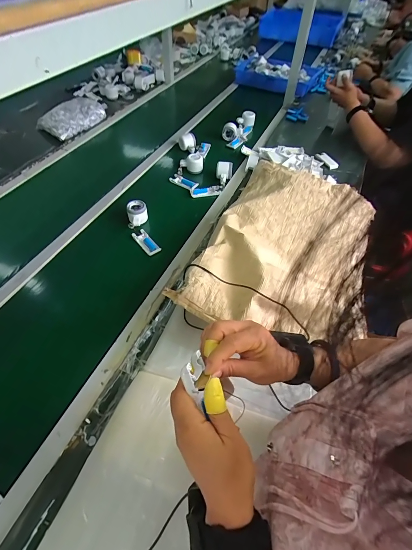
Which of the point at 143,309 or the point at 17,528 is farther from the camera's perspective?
the point at 143,309

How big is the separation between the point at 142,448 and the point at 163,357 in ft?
0.562

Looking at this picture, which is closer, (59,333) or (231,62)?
(59,333)

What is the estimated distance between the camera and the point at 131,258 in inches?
30.37

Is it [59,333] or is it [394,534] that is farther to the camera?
[59,333]

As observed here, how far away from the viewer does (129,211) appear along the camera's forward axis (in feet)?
2.769

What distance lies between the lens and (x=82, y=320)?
2.605 feet

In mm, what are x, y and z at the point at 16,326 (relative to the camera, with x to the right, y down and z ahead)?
(-503, 135, 749)

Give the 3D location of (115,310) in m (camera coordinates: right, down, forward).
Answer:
(-0.256, 0.100, 0.800)

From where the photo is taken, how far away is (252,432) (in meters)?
0.528

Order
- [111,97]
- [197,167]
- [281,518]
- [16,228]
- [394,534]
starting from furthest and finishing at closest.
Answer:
[111,97]
[197,167]
[16,228]
[281,518]
[394,534]

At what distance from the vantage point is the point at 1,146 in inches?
44.74

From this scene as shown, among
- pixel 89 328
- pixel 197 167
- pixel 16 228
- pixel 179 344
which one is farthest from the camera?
pixel 197 167

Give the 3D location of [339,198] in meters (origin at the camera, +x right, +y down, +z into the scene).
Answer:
(0.413, -0.236, 0.874)

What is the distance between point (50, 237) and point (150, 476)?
0.813 meters

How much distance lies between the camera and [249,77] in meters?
1.461

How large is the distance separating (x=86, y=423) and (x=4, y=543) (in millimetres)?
179

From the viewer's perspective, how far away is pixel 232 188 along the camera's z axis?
981 mm

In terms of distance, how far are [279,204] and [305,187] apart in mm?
123

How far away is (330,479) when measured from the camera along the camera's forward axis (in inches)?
9.33

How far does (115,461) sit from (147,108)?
1646mm

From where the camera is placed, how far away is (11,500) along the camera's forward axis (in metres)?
0.459

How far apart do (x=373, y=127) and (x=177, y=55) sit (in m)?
1.239
